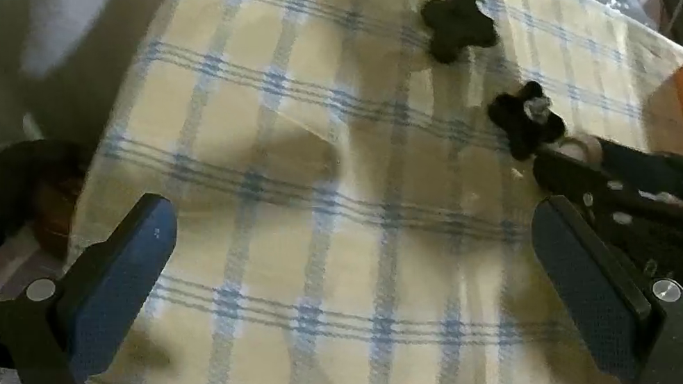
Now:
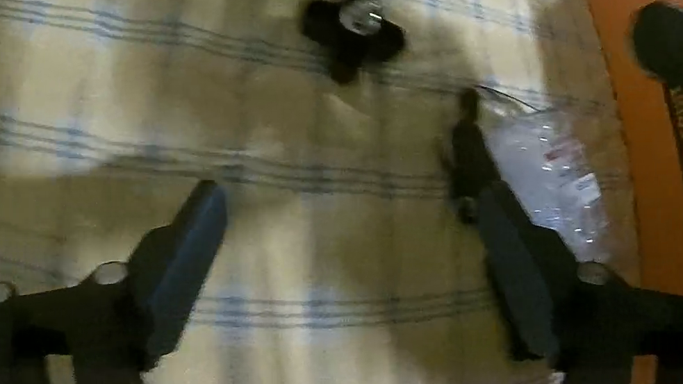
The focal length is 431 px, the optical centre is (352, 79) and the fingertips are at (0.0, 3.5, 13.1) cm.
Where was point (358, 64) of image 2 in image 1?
[534, 145]
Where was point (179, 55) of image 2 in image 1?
[406, 133]
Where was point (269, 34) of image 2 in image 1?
[468, 119]
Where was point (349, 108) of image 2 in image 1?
[525, 178]
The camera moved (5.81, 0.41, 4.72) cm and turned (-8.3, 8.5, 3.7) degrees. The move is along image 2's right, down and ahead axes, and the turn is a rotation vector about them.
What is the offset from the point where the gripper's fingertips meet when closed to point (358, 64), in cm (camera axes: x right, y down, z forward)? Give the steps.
Match in image 1: (534, 145)
Lens distortion: too large to triangulate
Estimated depth ≈ 16.3 cm
Right of the camera = (x − centre x) × depth ÷ focal length = (358 − 352) × 16.3 ÷ 431 = 0.2 cm
Down from the camera = (y − centre y) × depth ÷ focal length = (64 − 79) × 16.3 ÷ 431 = -0.6 cm
Offset = (right, down, depth) − fingertips = (0.2, -0.6, 16.3) − (0.0, 3.5, 13.1) = (0.2, -4.1, 3.2) cm
If I closed now, would that point be between the fingertips? no
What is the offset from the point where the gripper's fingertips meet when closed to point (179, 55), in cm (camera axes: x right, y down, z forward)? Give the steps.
Match in image 1: (406, 133)
Lens distortion: small
With the camera's turn undone = (406, 133) rotated by (8.3, -8.5, -3.7) degrees = (343, 69)
Disparity in x = 343 − 179 = 164 px
Pixels from centre = 343 − 352 = -9 px
Depth = (focal length × move right − pixels from centre × move ahead) ÷ disparity = (431 × 5.81 − (-9) × 4.72) ÷ 164 = (2504.11 − (-42.48)) ÷ 164 = 2546.59 ÷ 164 = 15.5 cm
Right of the camera ≈ -6.6 cm
Down from the camera ≈ -0.9 cm
Offset = (right, down, depth) − fingertips = (-6.6, -0.9, 15.5) − (0.0, 3.5, 13.1) = (-6.6, -4.4, 2.4) cm
If I closed now, would that point be between the fingertips? no
